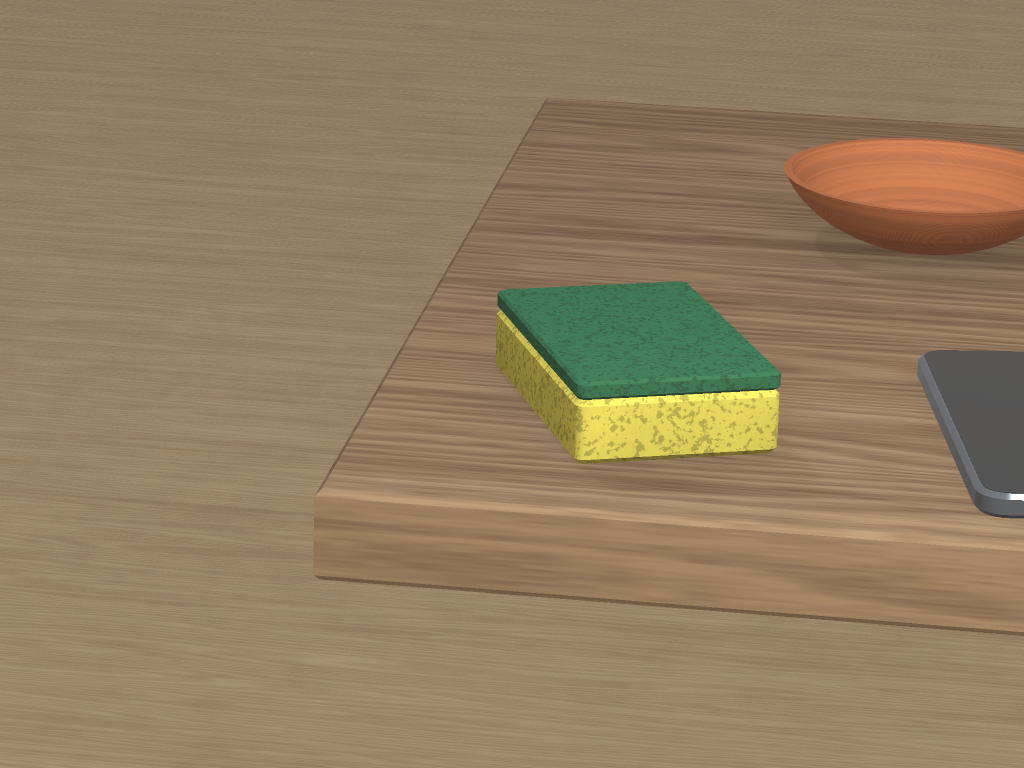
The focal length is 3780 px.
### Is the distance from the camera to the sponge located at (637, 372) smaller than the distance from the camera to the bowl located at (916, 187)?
yep

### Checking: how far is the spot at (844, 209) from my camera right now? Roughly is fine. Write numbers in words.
one hundred forty-two centimetres

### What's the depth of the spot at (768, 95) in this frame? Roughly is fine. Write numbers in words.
five hundred twenty centimetres

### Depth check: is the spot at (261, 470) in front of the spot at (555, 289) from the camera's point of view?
nope

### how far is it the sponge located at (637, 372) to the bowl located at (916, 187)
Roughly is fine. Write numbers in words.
thirty-three centimetres

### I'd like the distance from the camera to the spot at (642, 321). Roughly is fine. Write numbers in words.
one hundred twenty-five centimetres

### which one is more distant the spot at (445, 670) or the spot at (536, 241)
the spot at (445, 670)

